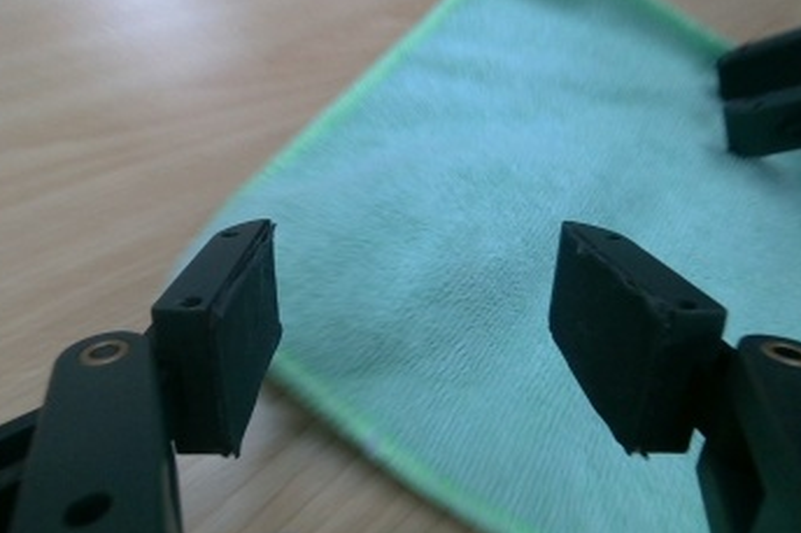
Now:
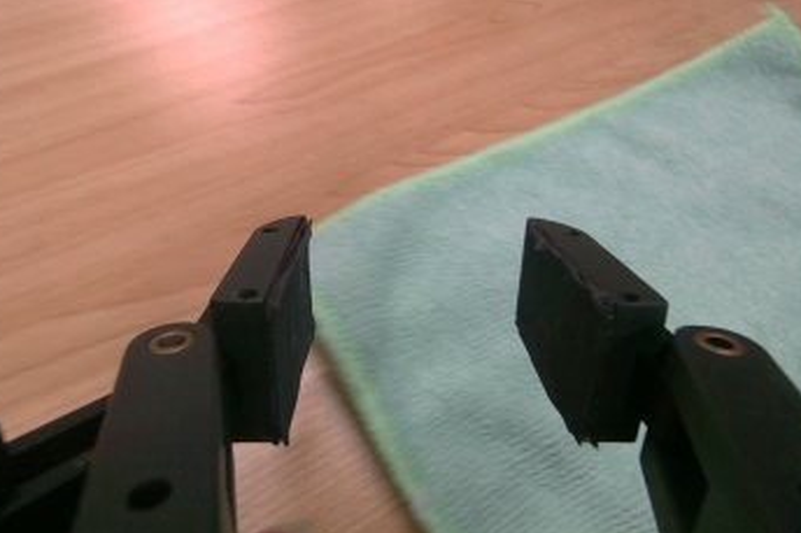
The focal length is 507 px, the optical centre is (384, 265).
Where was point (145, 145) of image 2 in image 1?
[103, 20]
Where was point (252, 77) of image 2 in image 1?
out of view
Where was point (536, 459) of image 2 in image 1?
[436, 248]
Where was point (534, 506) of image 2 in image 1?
[432, 279]
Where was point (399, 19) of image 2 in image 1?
out of view
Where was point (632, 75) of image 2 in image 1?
out of view
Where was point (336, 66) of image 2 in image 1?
out of view
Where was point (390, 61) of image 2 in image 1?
out of view
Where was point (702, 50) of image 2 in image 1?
out of view
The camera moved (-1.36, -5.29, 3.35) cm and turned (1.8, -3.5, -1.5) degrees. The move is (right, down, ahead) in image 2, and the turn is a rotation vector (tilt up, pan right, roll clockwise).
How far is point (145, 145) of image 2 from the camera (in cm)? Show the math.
Match in image 1: (103, 20)
Lens distortion: small
Without the rotation = (103, 20) rotated by (-1.8, 3.5, 1.5) degrees = (152, 40)
Parallax in y = 40 - 145 = -105 px
Pixels from centre = 40 - 265 = -225 px
Depth = (focal length · move down - pixels from centre · move ahead) / parallax = (507 · (-5.29) - (-225) · 3.35) / (-105) = (-2682.03 - (-753.75)) / (-105) = -1928.28 / (-105) = 18.4 cm
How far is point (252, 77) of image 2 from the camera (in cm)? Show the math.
Match in image 1: out of view, so can't triangulate
Depth ≈ 20.1 cm
